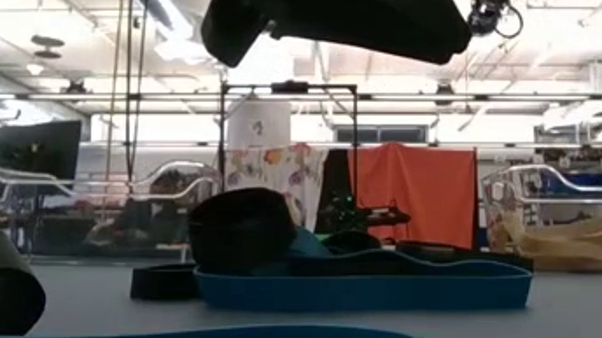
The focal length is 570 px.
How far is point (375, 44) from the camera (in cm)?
24.9
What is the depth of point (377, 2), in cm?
21.6
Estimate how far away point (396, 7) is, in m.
0.22
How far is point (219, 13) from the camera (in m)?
0.27
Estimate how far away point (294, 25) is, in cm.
24.3
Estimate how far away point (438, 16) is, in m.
0.23
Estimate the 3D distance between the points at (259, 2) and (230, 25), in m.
0.02
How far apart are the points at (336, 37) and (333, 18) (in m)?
0.01
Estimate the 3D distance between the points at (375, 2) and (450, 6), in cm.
3.7
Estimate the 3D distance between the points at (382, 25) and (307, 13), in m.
0.03
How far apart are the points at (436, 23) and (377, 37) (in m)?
0.03
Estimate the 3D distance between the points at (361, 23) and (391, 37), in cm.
1.4
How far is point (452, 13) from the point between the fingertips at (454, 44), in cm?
1.7
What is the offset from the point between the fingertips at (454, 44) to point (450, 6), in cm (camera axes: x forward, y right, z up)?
-1.4, -0.4, 1.3
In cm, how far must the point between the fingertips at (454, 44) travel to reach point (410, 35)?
1.9
